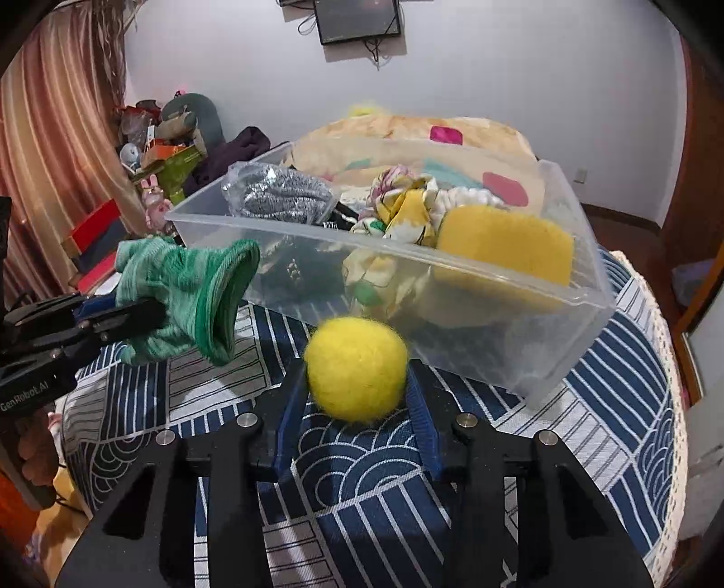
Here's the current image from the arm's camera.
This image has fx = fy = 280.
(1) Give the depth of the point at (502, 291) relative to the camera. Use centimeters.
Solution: Roughly 8.2 centimeters.
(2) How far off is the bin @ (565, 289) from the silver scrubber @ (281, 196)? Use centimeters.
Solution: Best guess: 18.2 centimeters.
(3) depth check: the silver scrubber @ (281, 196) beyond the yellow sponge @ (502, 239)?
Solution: yes
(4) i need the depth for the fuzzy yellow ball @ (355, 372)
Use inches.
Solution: About 4.0 inches from the camera.
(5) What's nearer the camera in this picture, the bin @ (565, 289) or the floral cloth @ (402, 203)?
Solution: Going with the bin.
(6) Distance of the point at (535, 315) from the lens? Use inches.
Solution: Depth: 3.2 inches.
